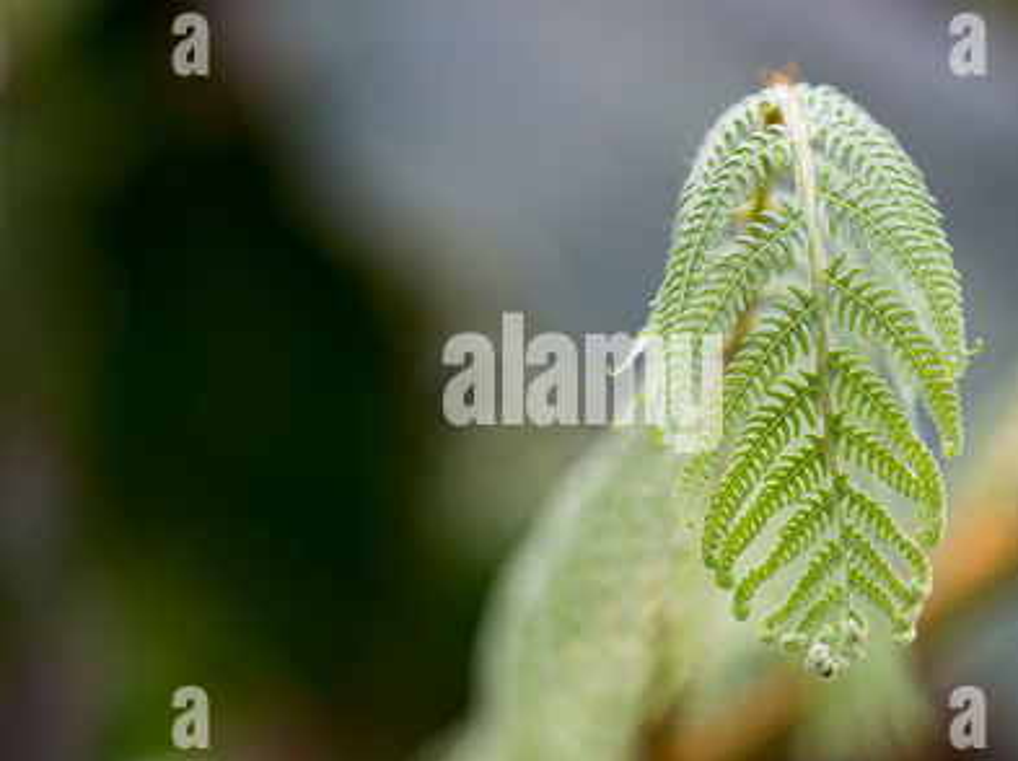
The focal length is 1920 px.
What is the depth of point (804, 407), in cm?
29.0
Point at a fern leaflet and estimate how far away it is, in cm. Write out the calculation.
Position in the image: (814, 368)
Opposite edges: (799, 84), (835, 674)
Apparent size = sqrt((835 - 799)^2 + (674 - 84)^2) = 591 px
Real size ≈ 9.0 cm
Distance from the camera = focal length * real size / apparent size = 1920 * 9.0 / 591 = 29.2 cm
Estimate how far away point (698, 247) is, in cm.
29.4
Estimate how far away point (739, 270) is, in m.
0.30
